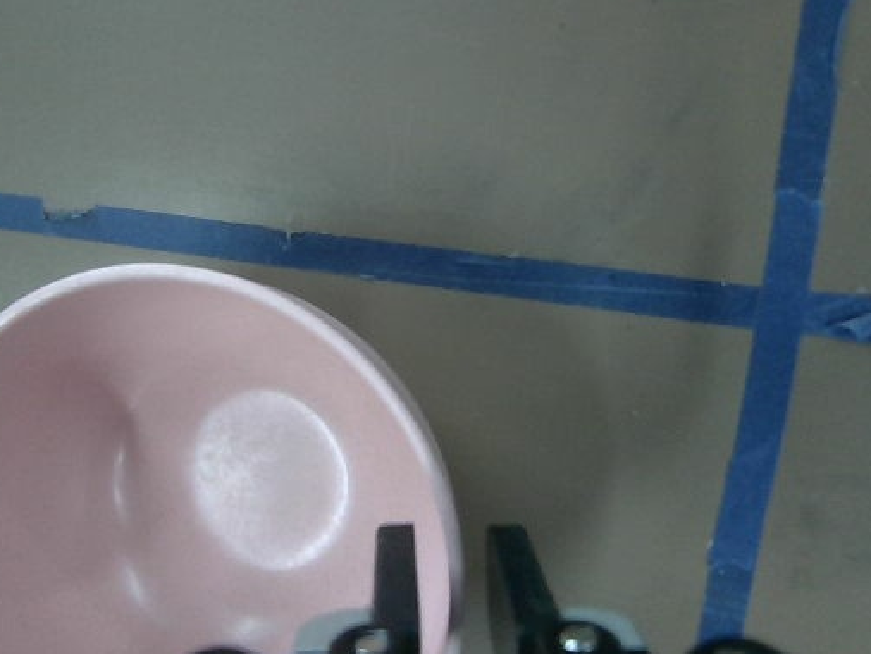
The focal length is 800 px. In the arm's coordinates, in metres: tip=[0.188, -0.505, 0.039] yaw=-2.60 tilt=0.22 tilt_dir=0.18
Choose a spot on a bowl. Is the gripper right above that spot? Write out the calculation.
Bowl: at (164, 458)
Going straight down, the gripper lands at: (450, 578)
Error right in the image ≈ -0.080 m
Error up in the image ≈ 0.014 m
Image right, in the arm's axes = (cos(yaw), sin(yaw)) = (cos(-2.60), sin(-2.60)) = (-0.857, -0.516)
Image up, in the arm's axes = (-sin(yaw), cos(yaw)) = (0.516, -0.857)
Move = error right × image right + error up × image up = -0.080 × (-0.857, -0.516) + 0.014 × (0.516, -0.857) = (0.076, 0.029) m
Target = tip + move = (0.188, -0.505) + (0.076, 0.029) = (0.264, -0.476) m
Distance to move = √(0.076² + 0.029²) = 0.081 m
Lined up (within 0.02 m)? 0.081 ≥ 0.02, so no
